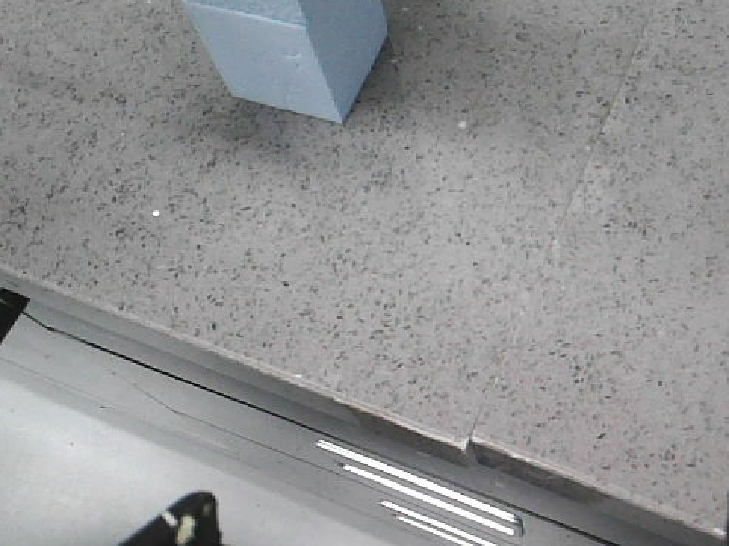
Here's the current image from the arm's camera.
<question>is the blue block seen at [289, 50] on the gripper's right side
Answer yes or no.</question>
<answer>no</answer>
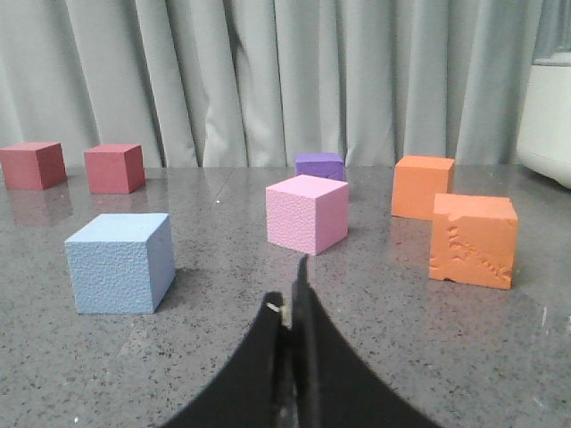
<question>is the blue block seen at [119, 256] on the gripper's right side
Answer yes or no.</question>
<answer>no</answer>
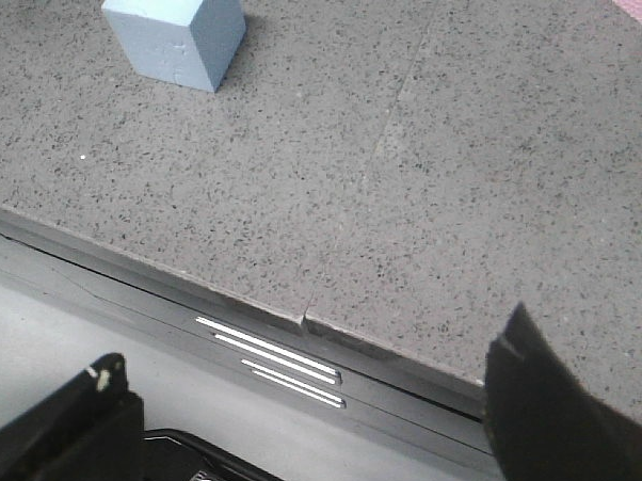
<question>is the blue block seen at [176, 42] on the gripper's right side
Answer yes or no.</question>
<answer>no</answer>
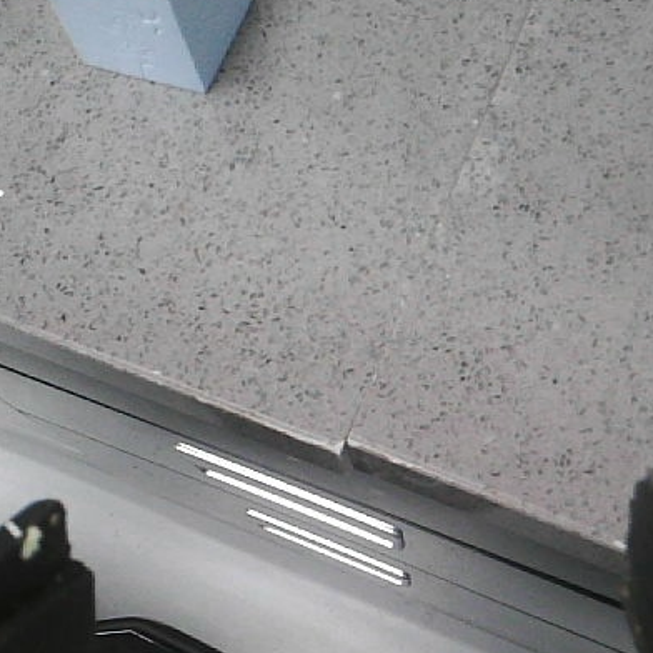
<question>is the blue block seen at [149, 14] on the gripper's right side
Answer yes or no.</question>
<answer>no</answer>
